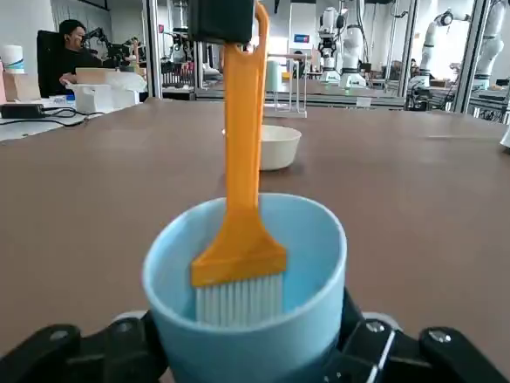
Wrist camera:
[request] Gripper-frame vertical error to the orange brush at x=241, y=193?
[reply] 0.049 metres up
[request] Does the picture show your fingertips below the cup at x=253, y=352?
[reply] no
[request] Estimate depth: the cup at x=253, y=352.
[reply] 0.088 metres
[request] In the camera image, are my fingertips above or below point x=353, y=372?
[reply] above
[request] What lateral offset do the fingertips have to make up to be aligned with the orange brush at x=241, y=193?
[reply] 0.005 metres left
